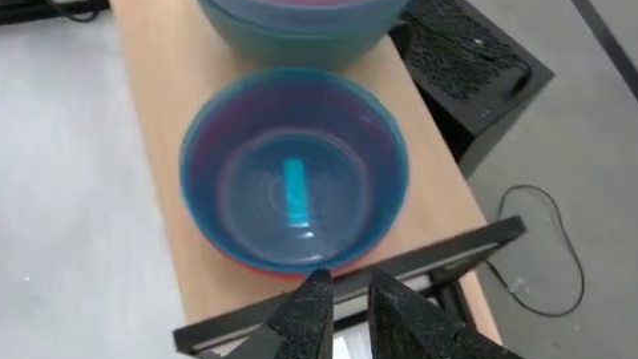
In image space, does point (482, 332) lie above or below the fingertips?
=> below
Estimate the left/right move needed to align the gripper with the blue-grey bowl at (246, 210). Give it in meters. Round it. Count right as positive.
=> -0.05
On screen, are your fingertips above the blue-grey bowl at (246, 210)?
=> no
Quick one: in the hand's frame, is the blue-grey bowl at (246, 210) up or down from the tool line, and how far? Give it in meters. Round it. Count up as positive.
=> -0.03
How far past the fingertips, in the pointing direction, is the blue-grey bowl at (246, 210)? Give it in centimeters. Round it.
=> 14
